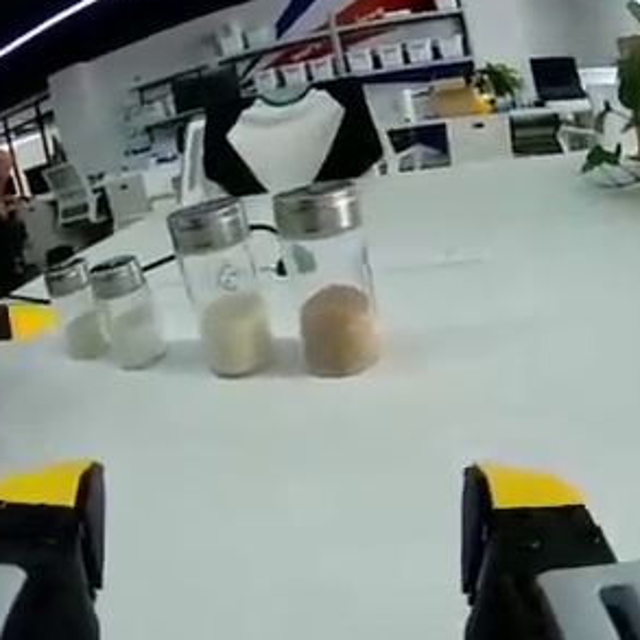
Operator: What's the actual width across the seasoning bottle seen at column 212, row 230? Use centimetres.
Robot: approximately 5.0 cm
Operator: What depth would a depth sensor at the camera report for the seasoning bottle seen at column 212, row 230? Use centimetres.
Robot: approximately 30.3 cm
Operator: So how long's the seasoning bottle seen at column 212, row 230? Use centimetres.
Robot: approximately 12.8 cm
